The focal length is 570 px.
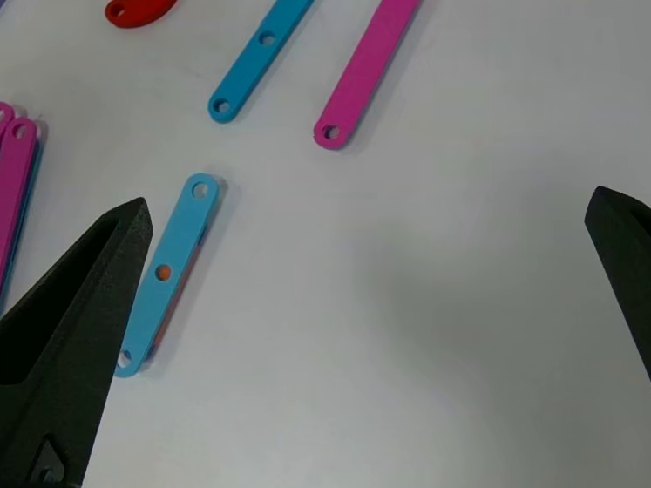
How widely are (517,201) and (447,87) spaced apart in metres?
0.078

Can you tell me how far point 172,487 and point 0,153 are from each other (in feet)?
0.728

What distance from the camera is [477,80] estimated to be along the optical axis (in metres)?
0.324

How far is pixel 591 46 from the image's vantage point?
1.049ft

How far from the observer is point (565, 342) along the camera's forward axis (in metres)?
0.286

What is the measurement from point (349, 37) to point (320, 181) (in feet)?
0.307

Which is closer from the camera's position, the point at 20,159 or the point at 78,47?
the point at 20,159

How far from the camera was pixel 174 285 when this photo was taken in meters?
0.308

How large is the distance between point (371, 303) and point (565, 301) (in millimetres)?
99

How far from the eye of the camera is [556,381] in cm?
28.2

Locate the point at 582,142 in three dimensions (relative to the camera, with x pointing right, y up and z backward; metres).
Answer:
(0.141, 0.056, -0.308)

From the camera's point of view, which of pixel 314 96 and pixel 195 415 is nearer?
pixel 195 415

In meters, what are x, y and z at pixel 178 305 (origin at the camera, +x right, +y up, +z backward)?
(-0.082, -0.034, -0.317)

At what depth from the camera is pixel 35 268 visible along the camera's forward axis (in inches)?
13.17

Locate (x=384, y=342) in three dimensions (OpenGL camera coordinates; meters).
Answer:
(0.031, -0.052, -0.298)

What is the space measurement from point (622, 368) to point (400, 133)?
168 mm

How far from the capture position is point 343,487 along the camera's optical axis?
0.284 metres

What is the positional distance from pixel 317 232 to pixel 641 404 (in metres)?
0.184

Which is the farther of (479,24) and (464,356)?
(479,24)

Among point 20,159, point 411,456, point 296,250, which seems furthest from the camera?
point 20,159

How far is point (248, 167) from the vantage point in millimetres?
331

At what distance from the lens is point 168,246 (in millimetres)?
314

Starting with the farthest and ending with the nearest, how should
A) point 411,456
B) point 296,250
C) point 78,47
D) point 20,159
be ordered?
1. point 78,47
2. point 20,159
3. point 296,250
4. point 411,456
